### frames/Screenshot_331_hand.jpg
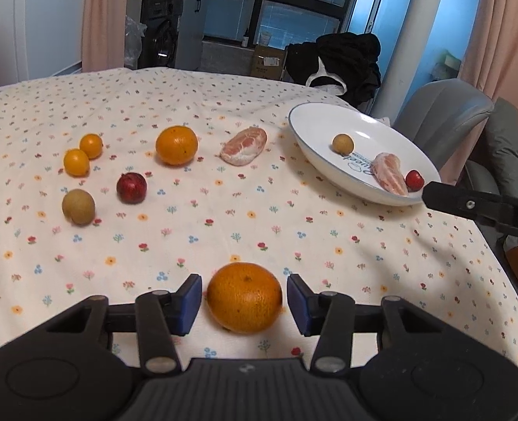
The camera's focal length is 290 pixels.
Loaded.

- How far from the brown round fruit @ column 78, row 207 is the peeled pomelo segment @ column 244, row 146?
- 6.7 inches
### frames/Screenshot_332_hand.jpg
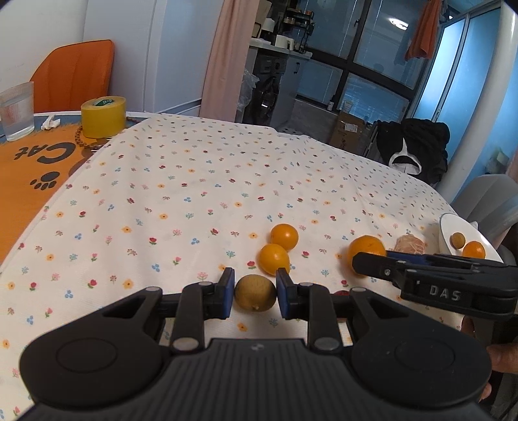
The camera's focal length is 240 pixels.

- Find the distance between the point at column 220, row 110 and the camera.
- 44.2 inches
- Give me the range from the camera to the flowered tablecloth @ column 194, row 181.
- 10.6 inches
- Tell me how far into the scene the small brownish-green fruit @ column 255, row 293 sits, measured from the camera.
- 5.4 inches
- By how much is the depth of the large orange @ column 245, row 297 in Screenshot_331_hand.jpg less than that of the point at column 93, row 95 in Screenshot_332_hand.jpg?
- 19.5 inches
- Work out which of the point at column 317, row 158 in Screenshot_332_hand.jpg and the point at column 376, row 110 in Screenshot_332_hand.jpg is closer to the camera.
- the point at column 317, row 158 in Screenshot_332_hand.jpg
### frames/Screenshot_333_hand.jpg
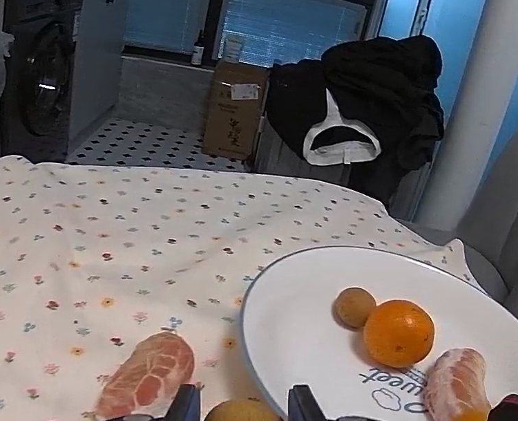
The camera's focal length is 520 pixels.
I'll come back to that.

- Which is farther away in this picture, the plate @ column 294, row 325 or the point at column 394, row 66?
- the point at column 394, row 66
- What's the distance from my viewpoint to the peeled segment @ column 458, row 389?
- 10.5 inches
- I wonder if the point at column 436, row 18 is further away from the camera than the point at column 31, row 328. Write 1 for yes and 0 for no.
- 1
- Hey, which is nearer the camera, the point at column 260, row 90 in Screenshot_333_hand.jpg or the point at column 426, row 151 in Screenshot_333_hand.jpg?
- the point at column 426, row 151 in Screenshot_333_hand.jpg
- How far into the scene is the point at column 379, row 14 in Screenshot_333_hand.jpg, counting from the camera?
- 97.2 inches
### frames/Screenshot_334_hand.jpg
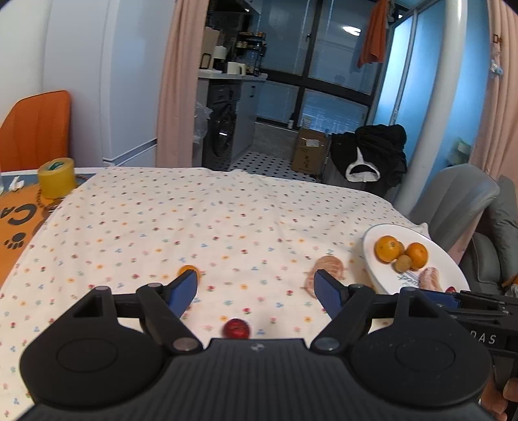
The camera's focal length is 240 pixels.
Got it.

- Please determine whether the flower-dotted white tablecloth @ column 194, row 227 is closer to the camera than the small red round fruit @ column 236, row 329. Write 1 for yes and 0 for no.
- 0
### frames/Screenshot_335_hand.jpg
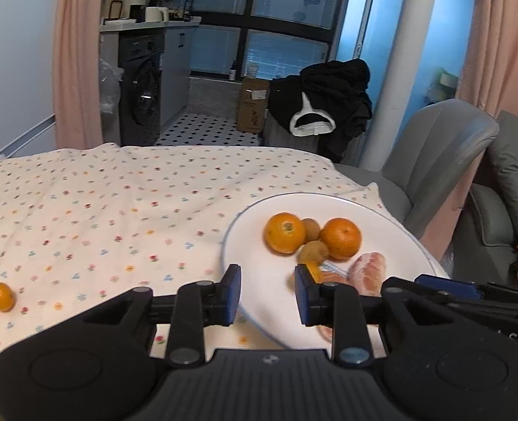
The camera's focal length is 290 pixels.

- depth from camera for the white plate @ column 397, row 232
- 11.8 inches
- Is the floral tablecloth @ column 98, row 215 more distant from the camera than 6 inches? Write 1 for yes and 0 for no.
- 1
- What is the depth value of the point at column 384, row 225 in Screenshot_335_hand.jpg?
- 12.1 inches
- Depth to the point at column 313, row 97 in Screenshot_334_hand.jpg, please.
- 97.3 inches
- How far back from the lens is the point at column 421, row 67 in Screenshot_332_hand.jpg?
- 68.9 inches
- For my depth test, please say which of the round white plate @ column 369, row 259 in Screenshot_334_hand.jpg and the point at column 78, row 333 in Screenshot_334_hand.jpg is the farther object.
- the round white plate @ column 369, row 259 in Screenshot_334_hand.jpg
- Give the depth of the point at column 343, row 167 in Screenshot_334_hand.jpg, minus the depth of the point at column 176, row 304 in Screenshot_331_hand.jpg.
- 41.6 inches
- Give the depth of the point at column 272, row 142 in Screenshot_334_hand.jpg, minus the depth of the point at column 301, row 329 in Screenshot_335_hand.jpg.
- 99.4 inches
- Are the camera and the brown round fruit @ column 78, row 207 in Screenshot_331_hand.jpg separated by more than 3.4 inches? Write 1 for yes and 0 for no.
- 1
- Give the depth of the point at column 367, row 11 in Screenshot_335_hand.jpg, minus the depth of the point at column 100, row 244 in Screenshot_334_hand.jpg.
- 45.8 inches
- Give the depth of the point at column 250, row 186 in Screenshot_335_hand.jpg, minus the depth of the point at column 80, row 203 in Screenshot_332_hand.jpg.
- 7.5 inches
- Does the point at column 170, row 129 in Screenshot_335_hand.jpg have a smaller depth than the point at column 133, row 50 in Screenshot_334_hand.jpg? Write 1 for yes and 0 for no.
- 0
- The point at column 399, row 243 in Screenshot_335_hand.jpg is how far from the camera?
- 11.5 inches
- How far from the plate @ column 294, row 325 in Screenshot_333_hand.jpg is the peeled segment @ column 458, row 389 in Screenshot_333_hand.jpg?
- 4.2 inches
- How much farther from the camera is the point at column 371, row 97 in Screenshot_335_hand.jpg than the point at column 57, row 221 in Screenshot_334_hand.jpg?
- 38.3 inches
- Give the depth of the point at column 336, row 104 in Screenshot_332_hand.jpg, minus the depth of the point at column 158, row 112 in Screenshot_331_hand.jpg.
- 81.8 inches
